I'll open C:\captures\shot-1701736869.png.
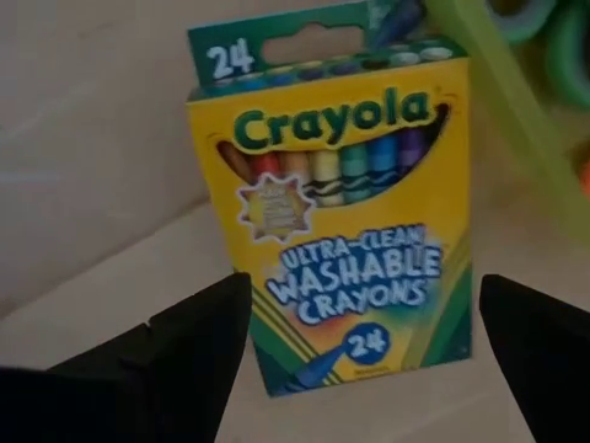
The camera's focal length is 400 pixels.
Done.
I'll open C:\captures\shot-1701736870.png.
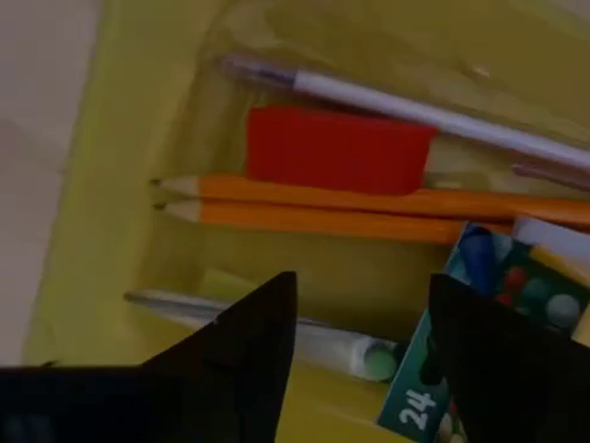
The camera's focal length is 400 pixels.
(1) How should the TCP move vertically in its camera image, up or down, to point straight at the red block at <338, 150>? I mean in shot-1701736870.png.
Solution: up
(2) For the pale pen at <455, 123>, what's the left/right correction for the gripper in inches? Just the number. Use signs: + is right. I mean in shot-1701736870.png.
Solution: 0.9
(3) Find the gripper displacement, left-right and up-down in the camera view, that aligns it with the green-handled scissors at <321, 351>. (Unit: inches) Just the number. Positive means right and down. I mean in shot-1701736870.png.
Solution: [-0.6, 0.8]
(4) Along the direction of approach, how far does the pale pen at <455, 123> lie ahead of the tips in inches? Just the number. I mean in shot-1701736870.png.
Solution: 0.6
